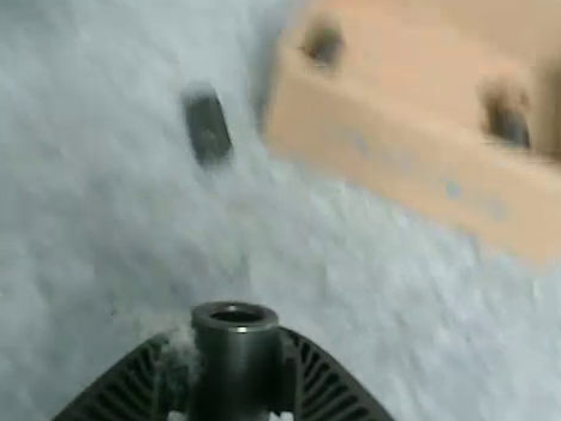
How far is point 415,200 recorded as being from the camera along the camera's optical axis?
0.883ft

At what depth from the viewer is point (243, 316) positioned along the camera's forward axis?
126 mm

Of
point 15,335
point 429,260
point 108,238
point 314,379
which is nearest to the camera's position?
point 314,379

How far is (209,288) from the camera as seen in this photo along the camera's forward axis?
0.22 meters

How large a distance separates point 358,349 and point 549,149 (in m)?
0.18

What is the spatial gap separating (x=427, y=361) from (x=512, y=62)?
0.21 metres

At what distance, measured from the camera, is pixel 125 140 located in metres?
0.25

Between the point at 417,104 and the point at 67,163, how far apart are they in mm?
188

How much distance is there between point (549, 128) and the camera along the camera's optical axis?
0.32 m

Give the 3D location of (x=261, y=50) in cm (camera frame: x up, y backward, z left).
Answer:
(8.8, -30.5, 1.1)

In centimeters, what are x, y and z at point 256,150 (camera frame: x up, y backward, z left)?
(2.9, -26.6, 1.2)

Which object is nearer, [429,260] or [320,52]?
[429,260]

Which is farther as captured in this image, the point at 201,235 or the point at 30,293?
the point at 201,235

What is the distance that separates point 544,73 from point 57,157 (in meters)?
0.29

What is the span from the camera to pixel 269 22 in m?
0.32

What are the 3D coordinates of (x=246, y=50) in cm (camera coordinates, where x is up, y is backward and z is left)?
(8.8, -30.3, 1.9)

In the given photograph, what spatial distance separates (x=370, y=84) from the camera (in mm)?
309

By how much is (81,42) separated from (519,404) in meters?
0.26

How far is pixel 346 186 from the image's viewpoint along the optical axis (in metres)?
0.27

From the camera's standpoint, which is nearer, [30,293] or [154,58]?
[30,293]

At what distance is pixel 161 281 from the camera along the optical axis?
217 millimetres

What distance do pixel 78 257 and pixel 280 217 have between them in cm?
8.9

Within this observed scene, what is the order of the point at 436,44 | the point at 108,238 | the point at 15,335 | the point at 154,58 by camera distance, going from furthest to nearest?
the point at 436,44 → the point at 154,58 → the point at 108,238 → the point at 15,335
